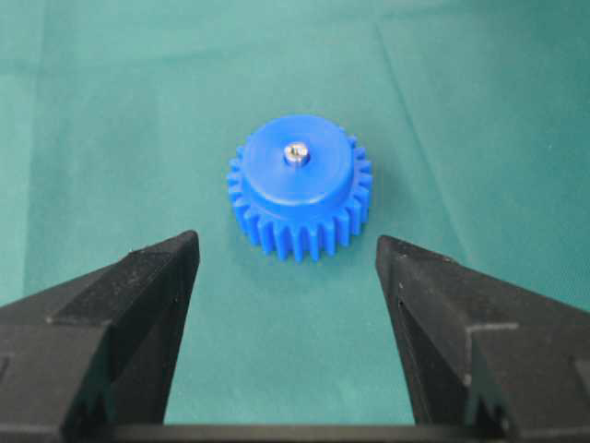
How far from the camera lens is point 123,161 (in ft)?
1.229

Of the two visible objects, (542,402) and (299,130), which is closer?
(542,402)

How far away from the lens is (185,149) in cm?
37.7

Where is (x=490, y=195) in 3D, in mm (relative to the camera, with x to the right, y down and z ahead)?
(115, -20, 347)

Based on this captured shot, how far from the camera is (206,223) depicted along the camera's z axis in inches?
13.70

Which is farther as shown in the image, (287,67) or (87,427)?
(287,67)

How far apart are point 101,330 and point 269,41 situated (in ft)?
1.184

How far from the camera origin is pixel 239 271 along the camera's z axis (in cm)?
33.1

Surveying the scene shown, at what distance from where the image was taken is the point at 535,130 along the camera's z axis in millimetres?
368

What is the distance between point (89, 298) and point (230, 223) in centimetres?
24.4

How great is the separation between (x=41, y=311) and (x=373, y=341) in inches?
9.03

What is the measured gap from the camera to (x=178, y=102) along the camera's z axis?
1.301 feet

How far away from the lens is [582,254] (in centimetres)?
32.4

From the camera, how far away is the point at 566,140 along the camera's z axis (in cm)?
36.3

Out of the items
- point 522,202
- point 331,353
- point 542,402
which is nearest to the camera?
point 542,402

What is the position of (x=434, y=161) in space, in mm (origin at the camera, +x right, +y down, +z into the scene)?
(86, -41, 361)

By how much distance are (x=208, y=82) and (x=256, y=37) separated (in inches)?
2.05

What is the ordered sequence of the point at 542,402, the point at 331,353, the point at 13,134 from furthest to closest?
the point at 13,134, the point at 331,353, the point at 542,402

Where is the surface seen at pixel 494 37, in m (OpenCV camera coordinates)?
(0.139, -0.132, 0.410)

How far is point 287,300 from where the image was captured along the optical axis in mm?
321

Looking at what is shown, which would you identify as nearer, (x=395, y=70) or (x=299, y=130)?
(x=299, y=130)

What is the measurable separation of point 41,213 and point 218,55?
0.159m
